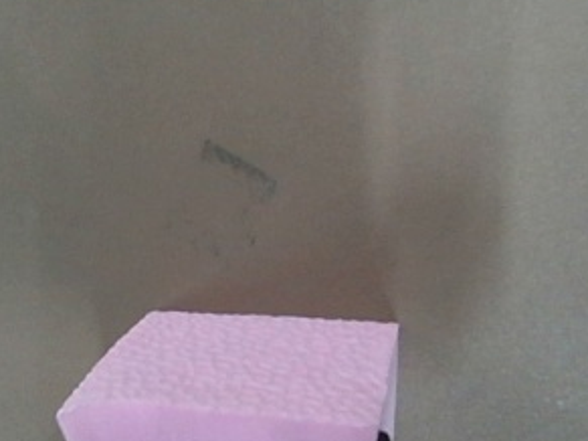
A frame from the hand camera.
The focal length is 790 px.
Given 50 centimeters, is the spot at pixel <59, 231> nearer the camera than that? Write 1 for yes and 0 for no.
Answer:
1
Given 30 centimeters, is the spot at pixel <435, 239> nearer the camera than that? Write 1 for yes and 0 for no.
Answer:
1
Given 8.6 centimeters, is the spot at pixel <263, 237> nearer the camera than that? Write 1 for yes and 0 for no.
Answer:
0
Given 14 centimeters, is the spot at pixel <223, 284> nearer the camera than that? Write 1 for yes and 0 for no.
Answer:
0
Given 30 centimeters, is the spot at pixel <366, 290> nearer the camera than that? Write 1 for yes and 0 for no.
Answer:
1
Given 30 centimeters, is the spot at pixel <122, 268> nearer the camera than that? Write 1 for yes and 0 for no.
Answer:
1
